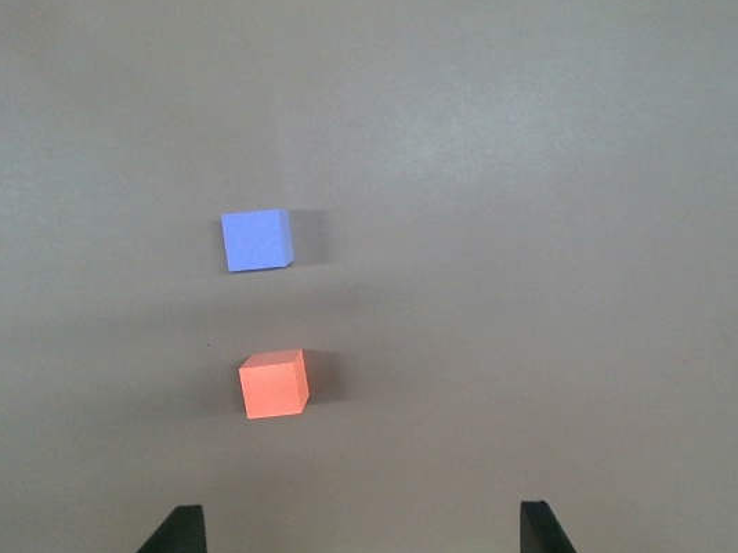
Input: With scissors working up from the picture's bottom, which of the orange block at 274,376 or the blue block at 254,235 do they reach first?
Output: The orange block.
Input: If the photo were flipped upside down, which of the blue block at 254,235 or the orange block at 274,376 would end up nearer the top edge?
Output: The orange block.
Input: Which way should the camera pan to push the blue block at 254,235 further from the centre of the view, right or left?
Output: Right.
